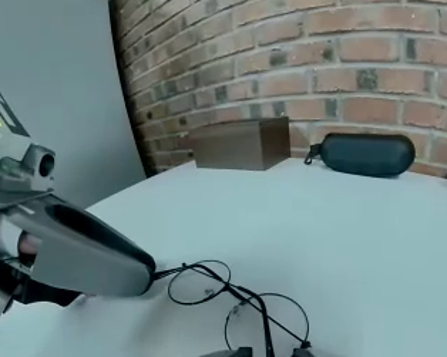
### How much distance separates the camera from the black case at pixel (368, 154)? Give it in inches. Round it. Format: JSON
{"answer_in": 12}

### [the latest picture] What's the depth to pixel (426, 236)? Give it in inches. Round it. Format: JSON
{"answer_in": 6}

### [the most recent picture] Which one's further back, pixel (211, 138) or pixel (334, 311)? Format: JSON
{"answer": "pixel (211, 138)"}

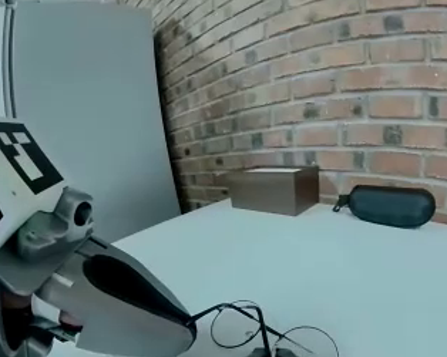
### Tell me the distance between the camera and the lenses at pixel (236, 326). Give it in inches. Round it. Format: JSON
{"answer_in": 7}

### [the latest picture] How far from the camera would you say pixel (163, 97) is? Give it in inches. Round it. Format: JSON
{"answer_in": 38}

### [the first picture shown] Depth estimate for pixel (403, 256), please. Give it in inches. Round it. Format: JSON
{"answer_in": 6}

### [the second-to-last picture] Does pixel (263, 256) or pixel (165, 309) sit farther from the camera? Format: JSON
{"answer": "pixel (263, 256)"}

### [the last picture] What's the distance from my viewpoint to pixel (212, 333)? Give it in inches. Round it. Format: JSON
{"answer_in": 7}

